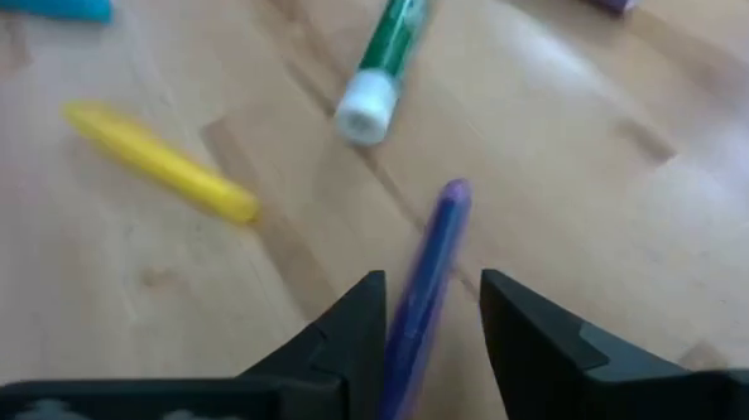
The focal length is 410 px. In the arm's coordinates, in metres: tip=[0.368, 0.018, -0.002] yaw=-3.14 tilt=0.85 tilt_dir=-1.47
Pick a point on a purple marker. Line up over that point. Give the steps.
Purple marker: at (430, 270)
Where the gripper would land: (442, 298)
Gap right in the image ≈ -0.004 m
Gap up in the image ≈ 0.008 m
Image right, in the arm's axes = (cos(yaw), sin(yaw)) = (cos(-3.14), sin(-3.14)) = (-1.000, -0.002)
Image up, in the arm's axes = (-sin(yaw), cos(yaw)) = (0.002, -1.000)
Move = gap right * image right + gap up * image up = -0.004 * (-1.000, -0.002) + 0.008 * (0.002, -1.000) = (0.004, -0.008) m
New position = tip + move = (0.368, 0.018) + (0.004, -0.008) = (0.372, 0.010) m
Distance to move = sqrt(0.004^2 + (-0.008)^2) = 0.009 m
Lined up to begin with (within 0.02 m)? 0.009 < 0.02, so yes
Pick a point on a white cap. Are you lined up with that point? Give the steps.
White cap: at (366, 106)
Where the gripper would land: (442, 298)
Gap right in the image ≈ -0.022 m
Gap up in the image ≈ 0.059 m
Image right, in the arm's axes = (cos(yaw), sin(yaw)) = (cos(-3.14), sin(-3.14)) = (-1.000, -0.002)
Image up, in the arm's axes = (-sin(yaw), cos(yaw)) = (0.002, -1.000)
Move = gap right * image right + gap up * image up = -0.022 * (-1.000, -0.002) + 0.059 * (0.002, -1.000) = (0.022, -0.059) m
New position = tip + move = (0.368, 0.018) + (0.022, -0.059) = (0.390, -0.041) m
Distance to move = sqrt(0.022^2 + (-0.059)^2) = 0.063 m
Lined up (within 0.02 m)? 0.063 >= 0.02, so no
